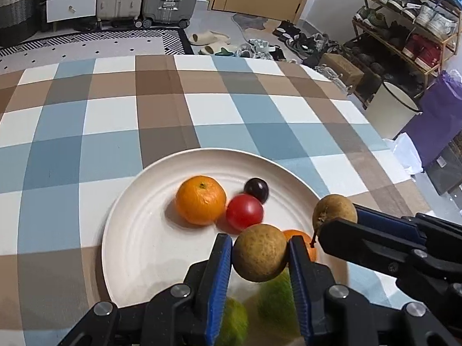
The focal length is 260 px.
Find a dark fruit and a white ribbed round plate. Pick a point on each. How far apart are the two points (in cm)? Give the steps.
Dark fruit: at (256, 188), depth ≈ 22.8 cm
White ribbed round plate: at (149, 246), depth ≈ 18.4 cm
Difference in the image plane ≈ 9.5 cm
Depth difference = 22.8 - 18.4 = 4.4 cm
Total distance = √(difference in the image plane² + depth difference²) = √(9.5² + 4.4²) = 10.5 cm
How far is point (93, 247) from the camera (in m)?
0.169
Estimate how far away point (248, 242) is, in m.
0.118
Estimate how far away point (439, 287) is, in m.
0.078
